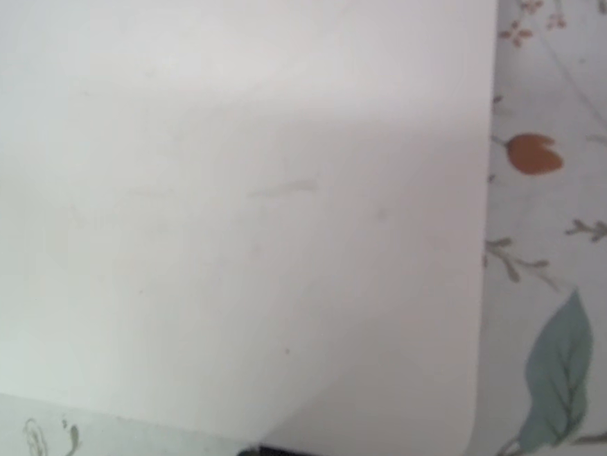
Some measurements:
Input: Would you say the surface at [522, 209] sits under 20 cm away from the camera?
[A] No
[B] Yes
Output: B
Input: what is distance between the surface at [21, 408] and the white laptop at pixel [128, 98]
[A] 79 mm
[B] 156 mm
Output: A
